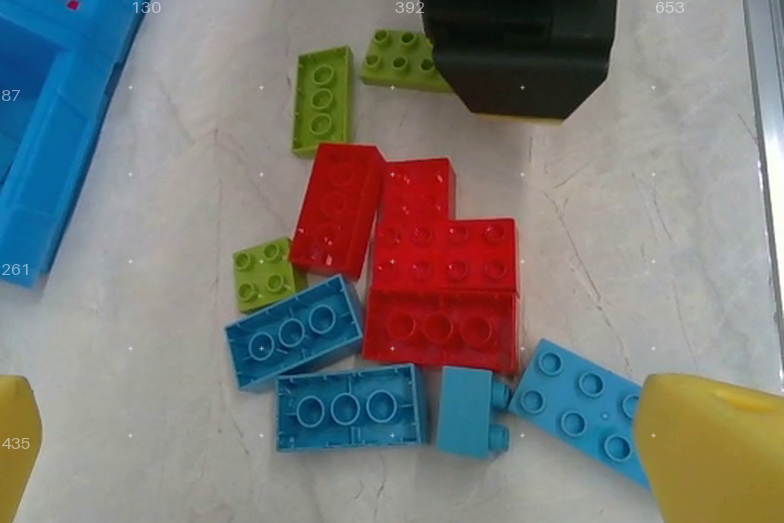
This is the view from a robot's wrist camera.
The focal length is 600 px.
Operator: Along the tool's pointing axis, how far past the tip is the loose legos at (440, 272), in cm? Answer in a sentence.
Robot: The loose legos at (440, 272) lies ahead of the gripper tips, along the gripper axis, by 15.0 centimetres.
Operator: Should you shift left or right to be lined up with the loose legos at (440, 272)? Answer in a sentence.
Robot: With the gripper as reference, the loose legos at (440, 272) sits to the right.
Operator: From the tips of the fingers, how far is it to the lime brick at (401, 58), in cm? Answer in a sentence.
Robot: The gap from the gripper tips to the lime brick at (401, 58) is around 25.6 centimetres.
